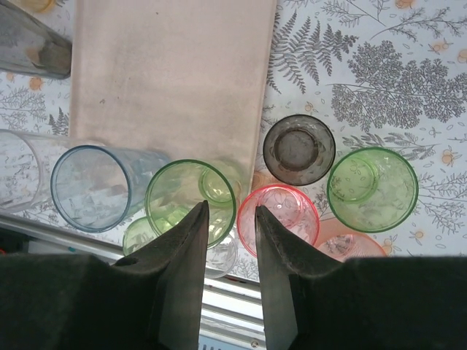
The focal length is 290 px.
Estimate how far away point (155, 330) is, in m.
0.06
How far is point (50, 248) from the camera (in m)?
0.45
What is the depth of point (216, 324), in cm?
41.5
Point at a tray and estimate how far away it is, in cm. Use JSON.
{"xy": [171, 80], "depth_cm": 38.4}
